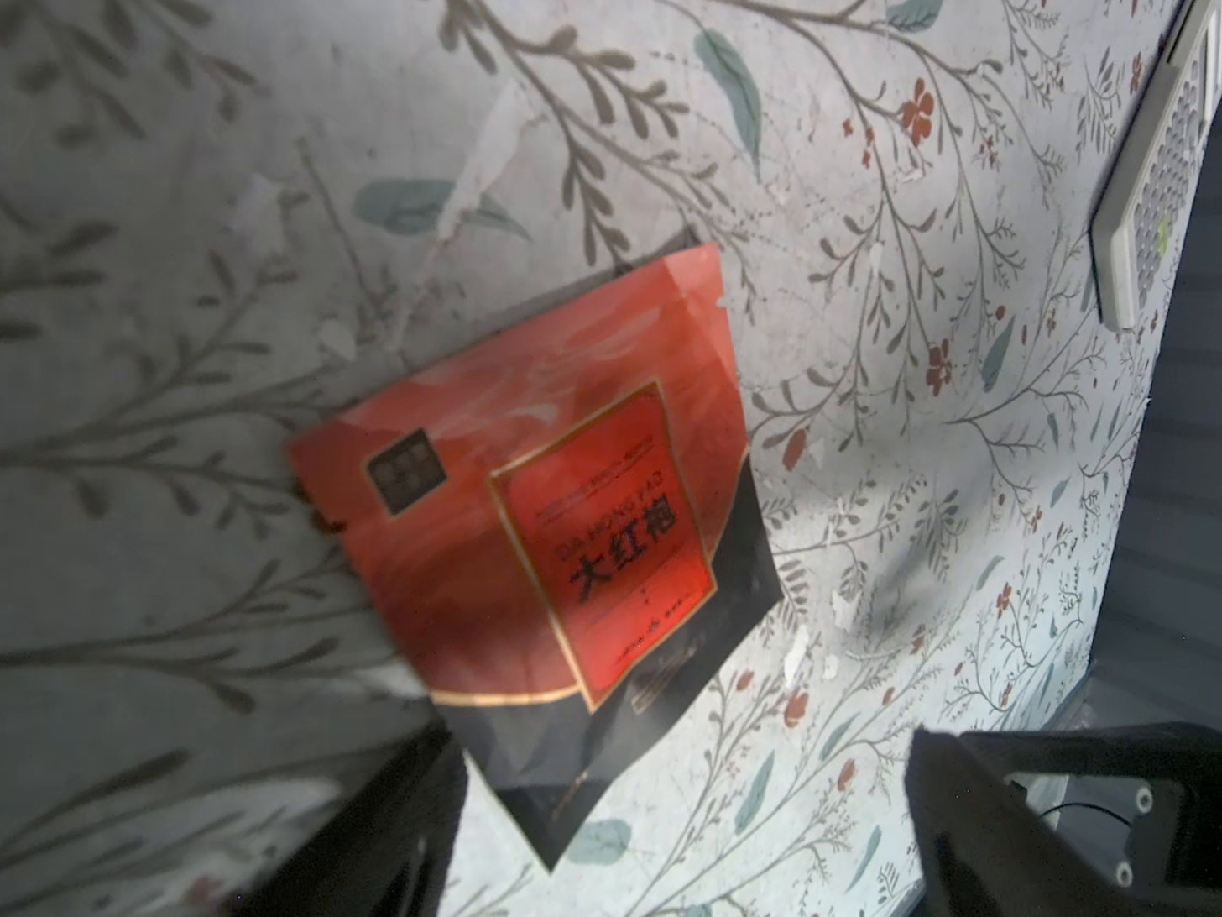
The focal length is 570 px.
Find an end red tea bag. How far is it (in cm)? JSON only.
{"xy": [536, 489], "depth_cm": 9.5}
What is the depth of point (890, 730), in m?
0.228
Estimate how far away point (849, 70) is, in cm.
13.3
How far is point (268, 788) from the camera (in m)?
0.079
